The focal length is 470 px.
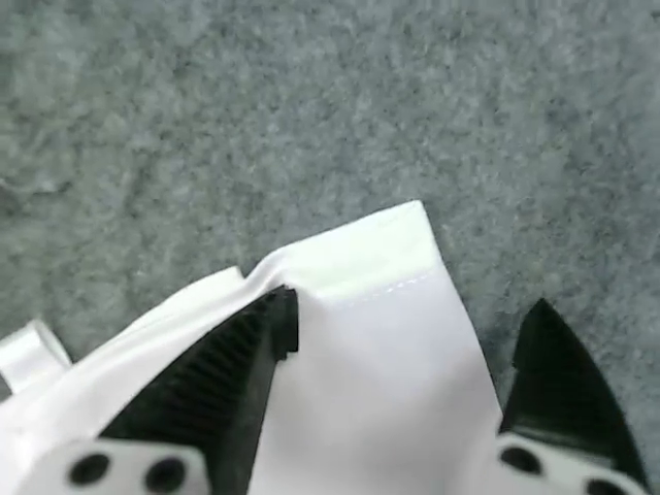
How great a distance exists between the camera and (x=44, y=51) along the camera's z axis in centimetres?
10.5

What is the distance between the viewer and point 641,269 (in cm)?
13.3

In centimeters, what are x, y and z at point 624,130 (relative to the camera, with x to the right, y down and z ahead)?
(7.9, -2.9, 12.3)

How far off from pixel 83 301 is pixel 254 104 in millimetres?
66

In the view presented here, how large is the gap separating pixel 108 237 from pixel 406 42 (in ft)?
0.285

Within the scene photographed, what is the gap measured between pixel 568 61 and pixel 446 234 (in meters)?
0.052

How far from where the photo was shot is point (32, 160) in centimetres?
11.1

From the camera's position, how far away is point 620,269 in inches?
5.22

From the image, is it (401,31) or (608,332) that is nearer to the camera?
(401,31)

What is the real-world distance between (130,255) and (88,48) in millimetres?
49

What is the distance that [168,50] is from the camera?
108 mm

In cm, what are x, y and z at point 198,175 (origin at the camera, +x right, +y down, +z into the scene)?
(-3.1, -1.6, 11.5)

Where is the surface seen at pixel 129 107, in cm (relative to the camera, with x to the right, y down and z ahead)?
(-4.5, -3.1, 11.0)

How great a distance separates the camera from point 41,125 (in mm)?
110

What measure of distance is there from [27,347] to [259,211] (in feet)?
0.228

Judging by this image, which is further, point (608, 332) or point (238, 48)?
point (608, 332)

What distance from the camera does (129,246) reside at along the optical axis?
0.387ft

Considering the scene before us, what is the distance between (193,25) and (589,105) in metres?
0.100

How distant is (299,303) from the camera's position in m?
0.122

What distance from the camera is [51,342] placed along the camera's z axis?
12.2 centimetres
